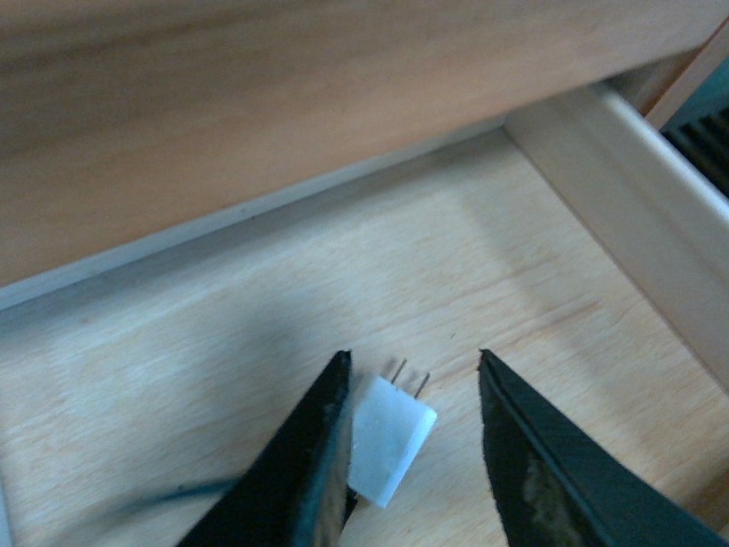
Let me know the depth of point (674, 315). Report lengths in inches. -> It's 10.1 inches away.
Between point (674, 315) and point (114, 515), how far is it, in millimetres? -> Just about 306 millimetres.
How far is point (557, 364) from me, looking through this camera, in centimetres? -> Depth: 24.4 centimetres.
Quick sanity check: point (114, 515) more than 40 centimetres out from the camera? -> no
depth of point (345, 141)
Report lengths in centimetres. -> Maybe 14.3 centimetres.
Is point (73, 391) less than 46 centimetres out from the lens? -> yes
